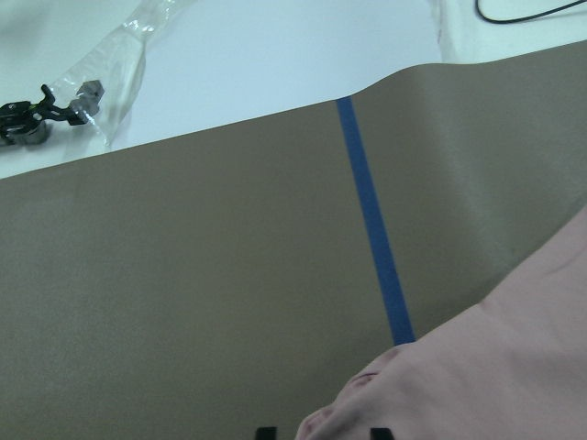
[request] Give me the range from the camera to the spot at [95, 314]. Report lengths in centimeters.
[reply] 24.6 cm
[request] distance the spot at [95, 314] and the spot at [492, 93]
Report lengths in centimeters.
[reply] 27.6 cm
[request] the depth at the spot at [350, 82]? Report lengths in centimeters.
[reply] 42.8 cm
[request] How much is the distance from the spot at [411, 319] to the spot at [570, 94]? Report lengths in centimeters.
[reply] 17.4 cm
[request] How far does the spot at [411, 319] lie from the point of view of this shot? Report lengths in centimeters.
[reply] 20.9 cm
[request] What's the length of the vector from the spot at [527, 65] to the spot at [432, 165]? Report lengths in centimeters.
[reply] 10.0 cm
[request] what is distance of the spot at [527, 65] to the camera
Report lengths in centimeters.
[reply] 27.5 cm
